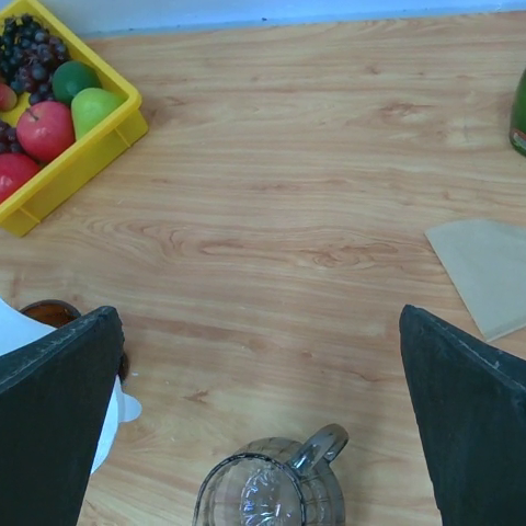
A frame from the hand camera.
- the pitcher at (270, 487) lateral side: right
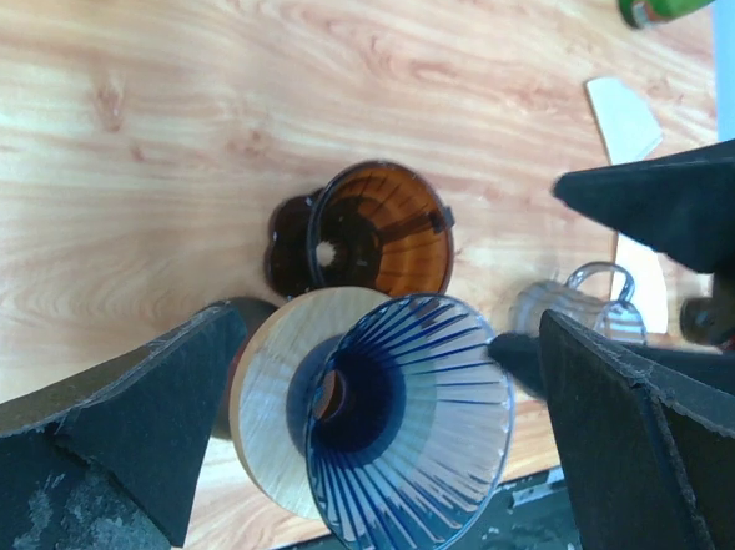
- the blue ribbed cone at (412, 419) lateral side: right
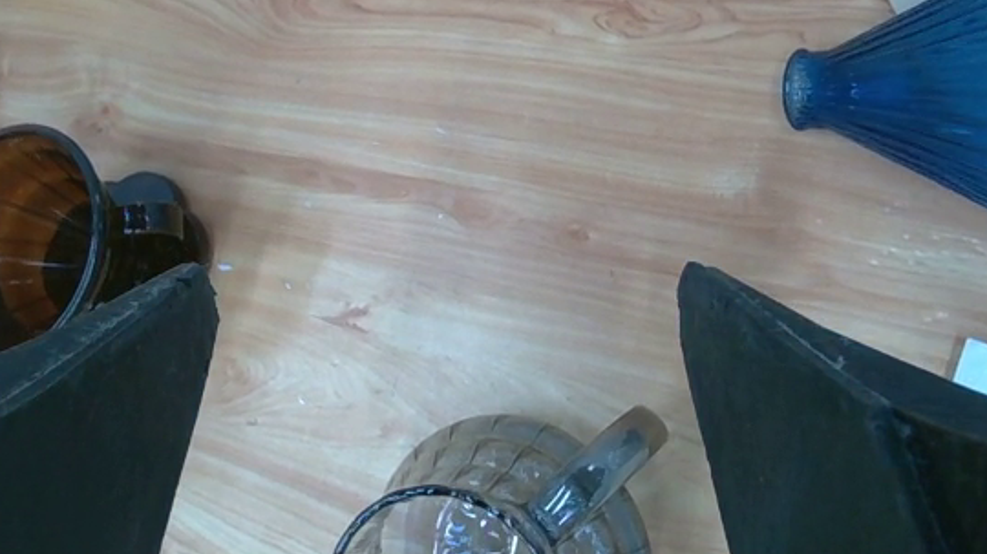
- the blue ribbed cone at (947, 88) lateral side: right
